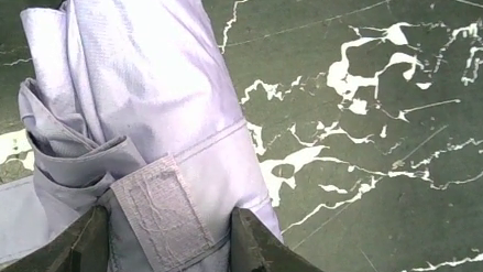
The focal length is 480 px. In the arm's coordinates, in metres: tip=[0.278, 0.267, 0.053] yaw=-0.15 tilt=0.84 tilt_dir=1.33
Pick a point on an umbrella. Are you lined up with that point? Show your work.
Umbrella: pixel (134, 68)
Spot straight below the gripper: (169, 217)
Error right in the picture ≈ -0.011 m
Error up in the picture ≈ 0.045 m
Picture right, in the arm's axes = (cos(yaw), sin(yaw)) = (cos(-0.15), sin(-0.15)) = (0.989, -0.149)
Picture up, in the arm's axes = (-sin(yaw), cos(yaw)) = (0.149, 0.989)
Move = error right · picture right + error up · picture up = -0.011 · (0.989, -0.149) + 0.045 · (0.149, 0.989) = (-0.004, 0.046) m
Target = tip + move = (0.278, 0.267) + (-0.004, 0.046) = (0.274, 0.313) m
Length of the move = √((-0.004)² + 0.046²) = 0.046 m
Lined up (within 0.02 m)? 0.046 ≥ 0.02, so no
